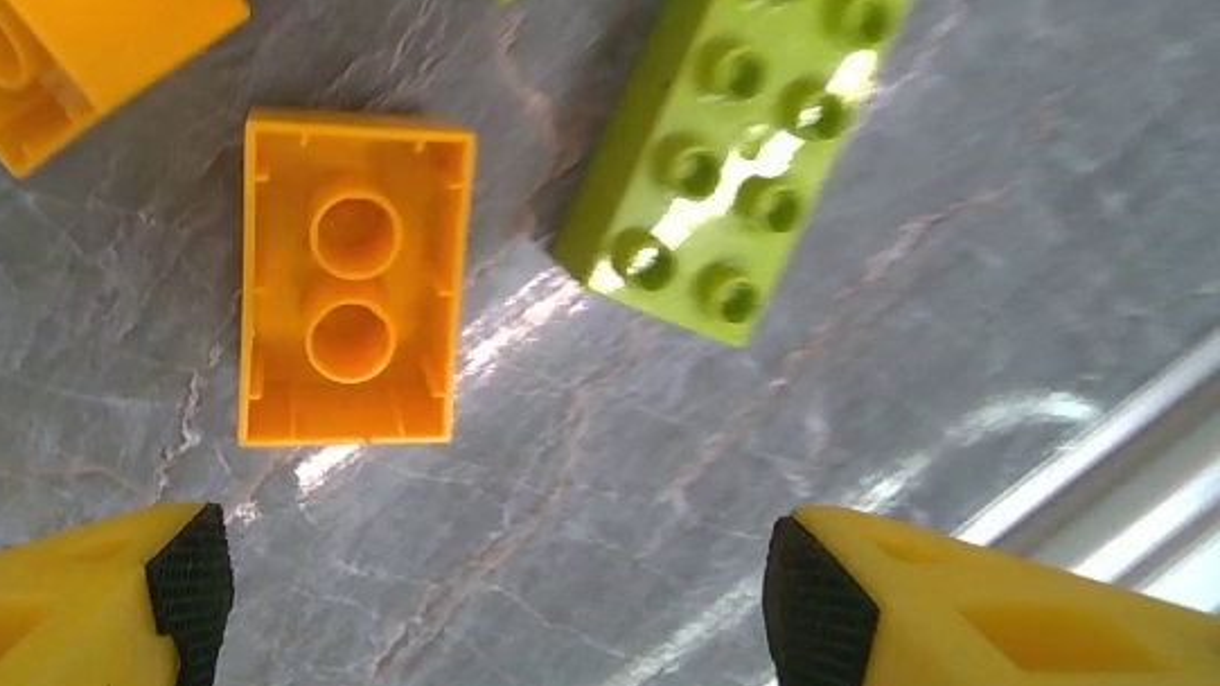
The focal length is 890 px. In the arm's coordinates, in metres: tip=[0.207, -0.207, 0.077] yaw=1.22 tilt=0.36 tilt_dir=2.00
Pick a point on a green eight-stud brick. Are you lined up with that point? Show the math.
Green eight-stud brick: at (736, 125)
Spot straight below the gripper: (429, 393)
Gap right in the picture: about 0.050 m
Gap up in the picture: about 0.038 m
Picture right, in the arm's axes = (cos(yaw), sin(yaw)) = (cos(1.22), sin(1.22)) = (0.344, 0.939)
Picture up, in the arm's axes = (-sin(yaw), cos(yaw)) = (-0.939, 0.344)
Move = gap right * picture right + gap up * picture up = 0.050 * (0.344, 0.939) + 0.038 * (-0.939, 0.344) = (-0.018, 0.060) m
Target = tip + move = (0.207, -0.207) + (-0.018, 0.060) = (0.189, -0.147) m
Length of the move = sqrt((-0.018)^2 + 0.060^2) = 0.063 m
Lined up (within 0.02 m)? 0.063 >= 0.02, so no
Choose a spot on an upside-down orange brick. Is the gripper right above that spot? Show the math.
Upside-down orange brick: at (350, 280)
Spot straight below the gripper: (429, 393)
Gap right in the picture: about -0.011 m
Gap up in the picture: about 0.017 m
Picture right, in the arm's axes = (cos(yaw), sin(yaw)) = (cos(1.22), sin(1.22)) = (0.344, 0.939)
Picture up, in the arm's axes = (-sin(yaw), cos(yaw)) = (-0.939, 0.344)
Move = gap right * picture right + gap up * picture up = -0.011 * (0.344, 0.939) + 0.017 * (-0.939, 0.344) = (-0.020, -0.004) m
Target = tip + move = (0.207, -0.207) + (-0.020, -0.004) = (0.187, -0.211) m
Length of the move = sqrt((-0.020)^2 + (-0.004)^2) = 0.02040 m
Lined up (within 0.02 m)? 0.02040 >= 0.02, so no
